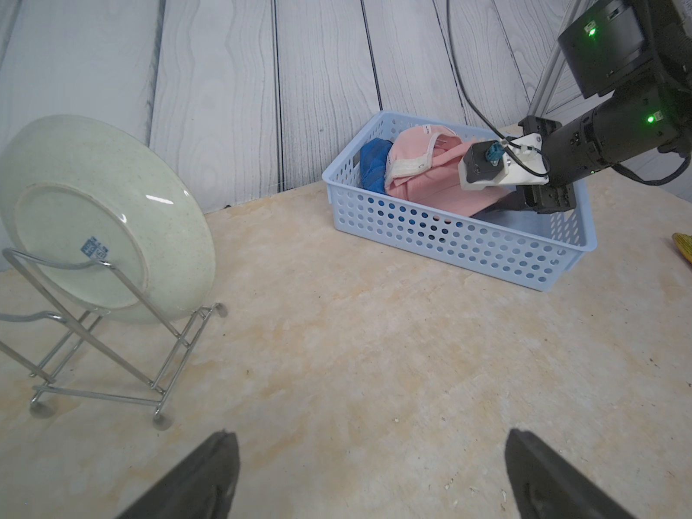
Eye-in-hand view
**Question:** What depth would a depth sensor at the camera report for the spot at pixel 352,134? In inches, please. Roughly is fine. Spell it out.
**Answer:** twenty-one inches

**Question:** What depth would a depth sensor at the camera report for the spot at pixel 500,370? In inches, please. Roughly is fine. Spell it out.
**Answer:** eleven inches

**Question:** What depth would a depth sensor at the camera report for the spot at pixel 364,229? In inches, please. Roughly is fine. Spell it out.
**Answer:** sixteen inches

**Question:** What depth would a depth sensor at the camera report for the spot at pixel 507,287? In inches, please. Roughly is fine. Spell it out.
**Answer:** fourteen inches

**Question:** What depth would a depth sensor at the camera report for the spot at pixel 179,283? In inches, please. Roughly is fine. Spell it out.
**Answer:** nine inches

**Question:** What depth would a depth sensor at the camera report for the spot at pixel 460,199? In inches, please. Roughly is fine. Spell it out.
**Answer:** fifteen inches

